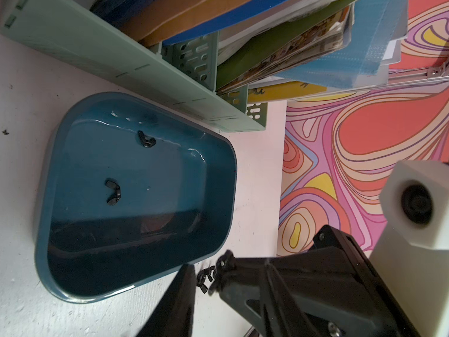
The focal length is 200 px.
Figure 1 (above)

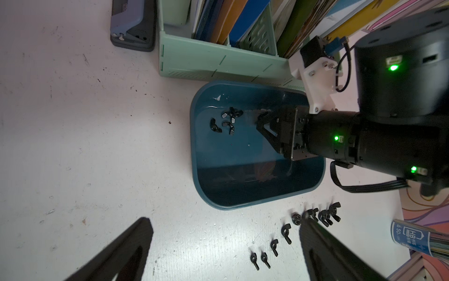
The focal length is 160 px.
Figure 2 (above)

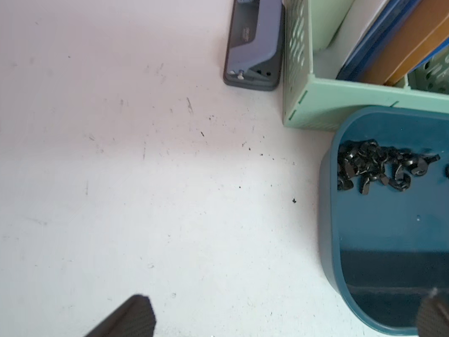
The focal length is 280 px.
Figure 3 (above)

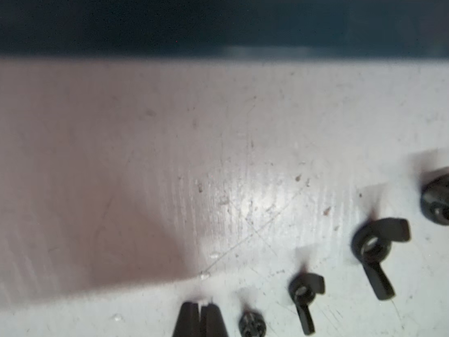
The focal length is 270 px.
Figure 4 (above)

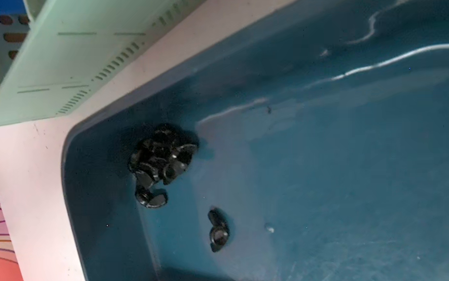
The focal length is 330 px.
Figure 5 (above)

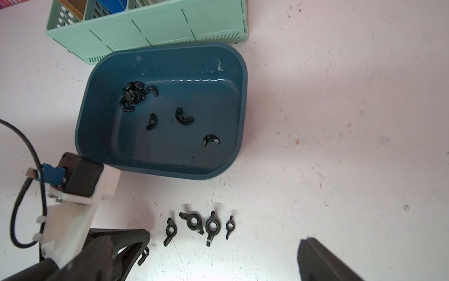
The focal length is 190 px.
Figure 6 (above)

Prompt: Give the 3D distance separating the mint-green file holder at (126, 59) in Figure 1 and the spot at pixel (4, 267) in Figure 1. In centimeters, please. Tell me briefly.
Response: About 18.8 centimetres, straight-line.

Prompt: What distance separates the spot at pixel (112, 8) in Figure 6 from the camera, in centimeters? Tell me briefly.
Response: 31.5 centimetres or so.

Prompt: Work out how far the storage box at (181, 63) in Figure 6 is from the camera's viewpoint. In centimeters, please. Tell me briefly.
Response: The camera is 29.1 centimetres from the storage box at (181, 63) in Figure 6.

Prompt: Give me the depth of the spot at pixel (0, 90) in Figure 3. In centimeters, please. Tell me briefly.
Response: It's roughly 28.5 centimetres from the lens.

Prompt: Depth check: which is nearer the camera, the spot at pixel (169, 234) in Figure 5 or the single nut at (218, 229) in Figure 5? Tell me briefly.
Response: The single nut at (218, 229) in Figure 5, by the look of it.

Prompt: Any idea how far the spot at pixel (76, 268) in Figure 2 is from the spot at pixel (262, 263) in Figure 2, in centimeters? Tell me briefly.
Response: Roughly 27.1 centimetres in a straight line.

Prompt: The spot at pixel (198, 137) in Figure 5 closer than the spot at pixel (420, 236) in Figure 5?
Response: nope

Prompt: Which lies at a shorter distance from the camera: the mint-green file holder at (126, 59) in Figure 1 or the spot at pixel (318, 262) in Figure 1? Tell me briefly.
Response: The spot at pixel (318, 262) in Figure 1 is nearer.

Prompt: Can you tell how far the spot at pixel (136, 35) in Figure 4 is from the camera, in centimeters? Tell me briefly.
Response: Approximately 7.7 centimetres.

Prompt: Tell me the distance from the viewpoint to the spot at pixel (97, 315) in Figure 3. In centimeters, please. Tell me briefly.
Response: Around 24.8 centimetres.

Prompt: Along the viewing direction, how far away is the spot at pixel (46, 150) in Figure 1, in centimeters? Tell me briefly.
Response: The spot at pixel (46, 150) in Figure 1 sits about 18.1 centimetres away.

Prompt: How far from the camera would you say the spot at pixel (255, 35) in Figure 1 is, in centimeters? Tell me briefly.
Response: It's about 23.4 centimetres away.

